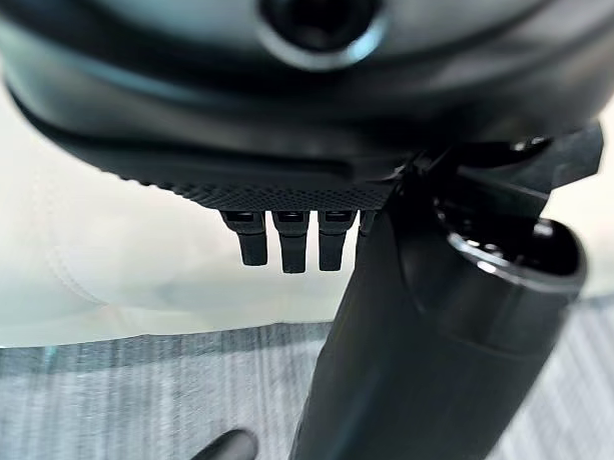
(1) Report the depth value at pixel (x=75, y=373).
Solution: Around 55.3 cm.
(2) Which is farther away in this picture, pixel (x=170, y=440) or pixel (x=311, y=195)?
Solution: The farther one is pixel (x=170, y=440).
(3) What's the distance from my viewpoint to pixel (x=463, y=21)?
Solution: It's roughly 4.3 cm from the lens.
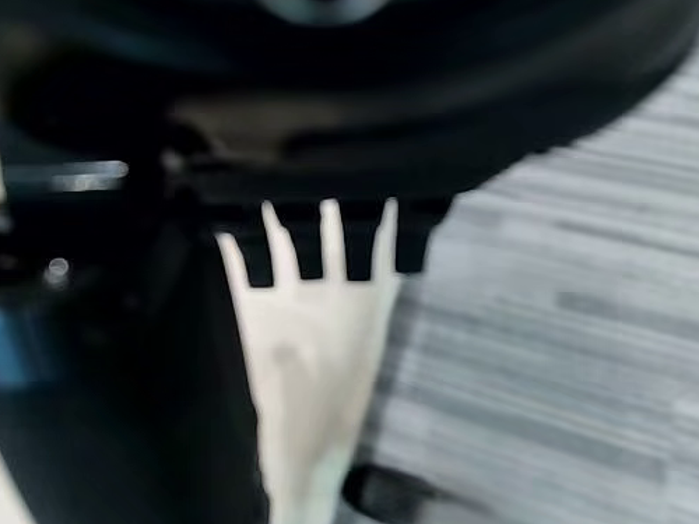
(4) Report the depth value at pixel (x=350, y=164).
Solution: Around 6.2 cm.
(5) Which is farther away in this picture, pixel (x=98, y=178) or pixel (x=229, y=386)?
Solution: The farther one is pixel (x=229, y=386).
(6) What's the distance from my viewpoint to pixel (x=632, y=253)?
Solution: It's roughly 63.1 cm from the lens.
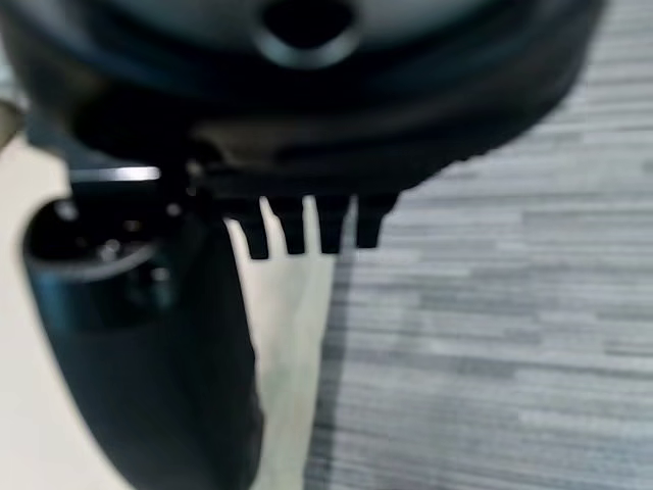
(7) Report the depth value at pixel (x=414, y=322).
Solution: Around 64.7 cm.
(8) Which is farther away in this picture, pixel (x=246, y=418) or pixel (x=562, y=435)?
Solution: The farther one is pixel (x=562, y=435).
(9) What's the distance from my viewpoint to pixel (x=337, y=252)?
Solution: It's roughly 13.7 cm from the lens.
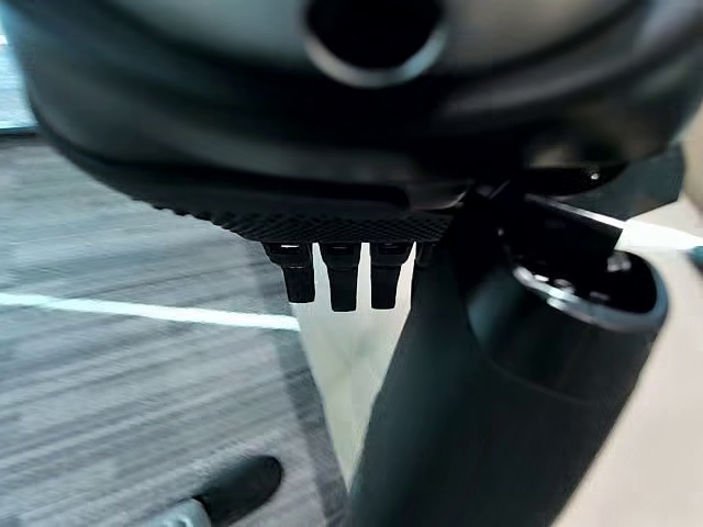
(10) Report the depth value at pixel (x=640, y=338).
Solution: Around 5.7 cm.
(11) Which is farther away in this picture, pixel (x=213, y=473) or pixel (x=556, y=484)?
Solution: The farther one is pixel (x=213, y=473).
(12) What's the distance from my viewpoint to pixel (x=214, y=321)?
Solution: It's roughly 64.2 cm from the lens.
